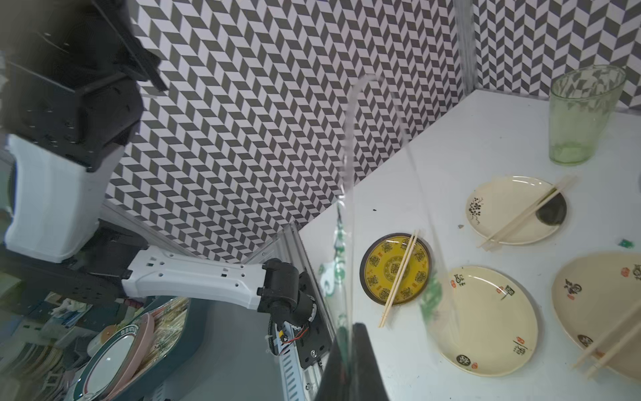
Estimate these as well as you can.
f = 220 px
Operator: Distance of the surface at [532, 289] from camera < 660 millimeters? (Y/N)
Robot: Y
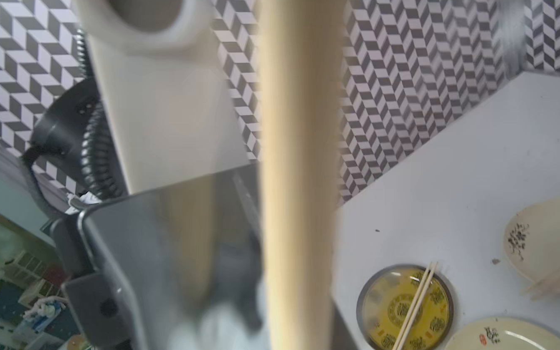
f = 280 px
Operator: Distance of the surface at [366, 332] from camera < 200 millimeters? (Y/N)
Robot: N
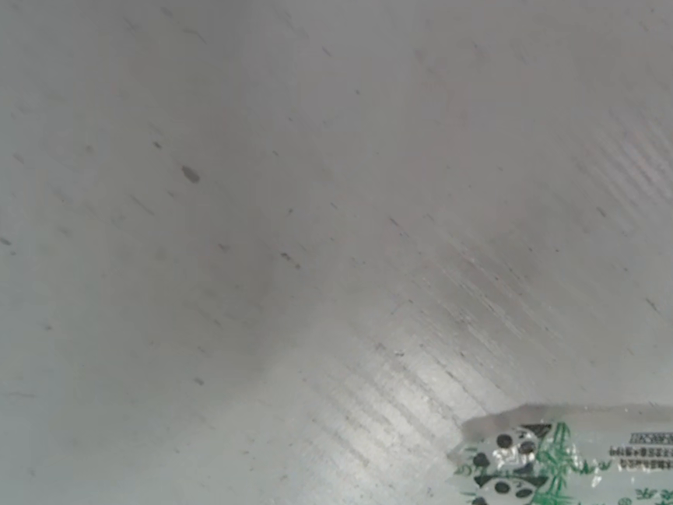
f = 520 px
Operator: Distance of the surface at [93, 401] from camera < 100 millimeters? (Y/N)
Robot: N
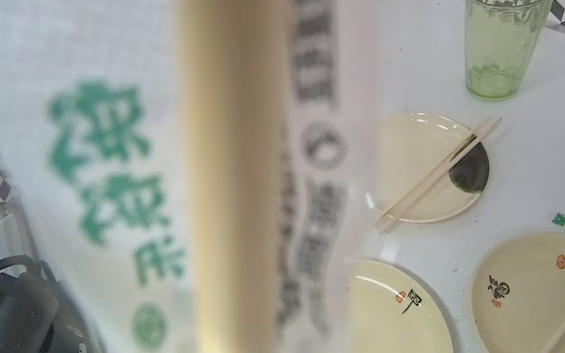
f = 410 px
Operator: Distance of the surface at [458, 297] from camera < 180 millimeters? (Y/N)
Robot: N
